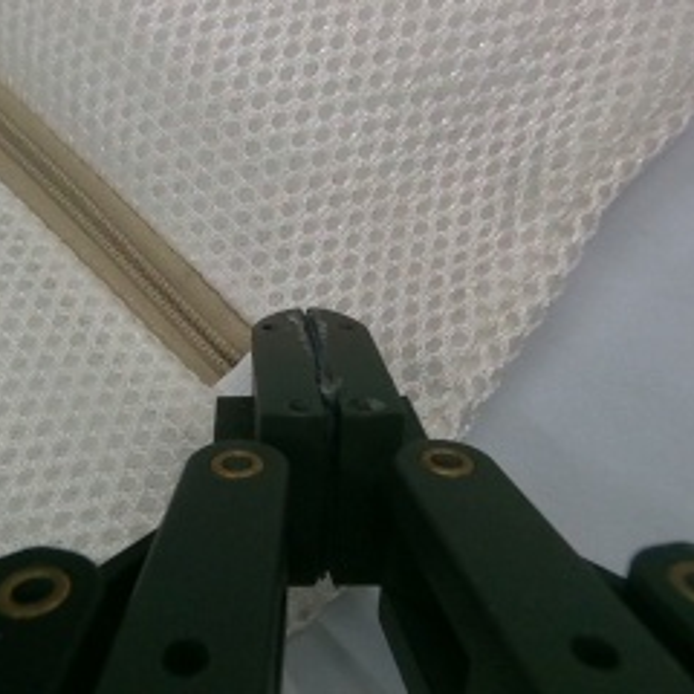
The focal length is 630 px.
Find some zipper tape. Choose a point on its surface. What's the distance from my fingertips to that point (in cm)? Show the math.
Where the fingertips would meet: at (317, 383), depth ≈ 11.2 cm
Zipper tape: at (91, 209), depth ≈ 11.1 cm
Ahead = object depth - fingertip depth = 11.1 - 11.2 = -0.1 cm
Right of the fingertips ≈ -4.0 cm
Down from the fingertips ≈ -3.1 cm
Straight-line distance = sqrt(ahead^2 + right^2 + down^2) = sqrt((-0.1)^2 + (-4.0)^2 + (-3.1)^2) = 5.1 cm
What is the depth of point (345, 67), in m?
0.10
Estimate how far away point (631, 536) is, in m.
0.10
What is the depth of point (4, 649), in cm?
4.8
